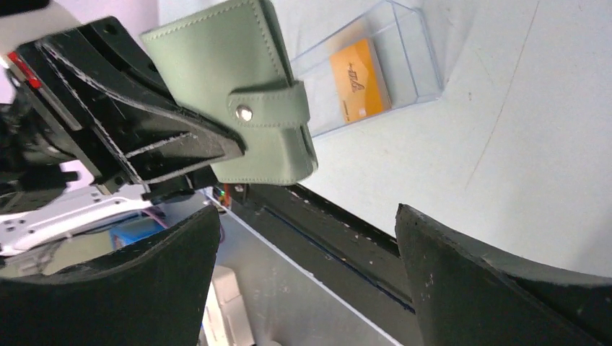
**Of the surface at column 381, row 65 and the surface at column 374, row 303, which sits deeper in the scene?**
The surface at column 374, row 303.

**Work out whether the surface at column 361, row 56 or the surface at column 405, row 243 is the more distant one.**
The surface at column 361, row 56.

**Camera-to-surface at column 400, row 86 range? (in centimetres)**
33.7cm.

